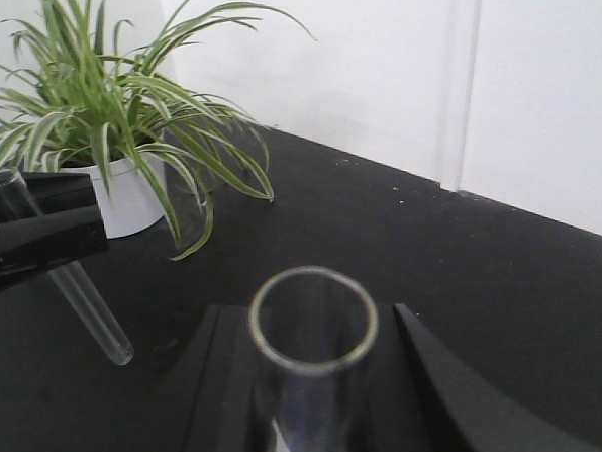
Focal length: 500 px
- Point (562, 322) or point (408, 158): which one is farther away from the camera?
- point (408, 158)
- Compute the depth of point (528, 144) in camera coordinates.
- 684 millimeters
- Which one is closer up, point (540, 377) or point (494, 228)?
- point (540, 377)
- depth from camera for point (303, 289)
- 103 millimeters
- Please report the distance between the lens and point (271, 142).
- 978 millimeters
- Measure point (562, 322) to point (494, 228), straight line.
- 180 millimeters
